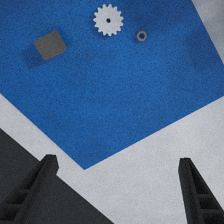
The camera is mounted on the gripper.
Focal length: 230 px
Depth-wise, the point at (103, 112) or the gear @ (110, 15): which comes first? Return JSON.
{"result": "gear @ (110, 15)"}
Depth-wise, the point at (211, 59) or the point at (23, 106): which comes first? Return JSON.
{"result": "point at (211, 59)"}
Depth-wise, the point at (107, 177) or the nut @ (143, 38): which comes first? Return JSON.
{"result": "nut @ (143, 38)"}
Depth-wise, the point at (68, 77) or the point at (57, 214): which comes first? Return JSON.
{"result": "point at (68, 77)"}
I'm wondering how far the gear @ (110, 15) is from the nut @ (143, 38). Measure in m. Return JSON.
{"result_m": 0.055}
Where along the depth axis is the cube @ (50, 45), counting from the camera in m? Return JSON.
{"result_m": 0.318}
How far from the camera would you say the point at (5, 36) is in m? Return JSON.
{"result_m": 0.347}
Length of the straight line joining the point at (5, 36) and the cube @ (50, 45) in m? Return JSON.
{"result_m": 0.079}
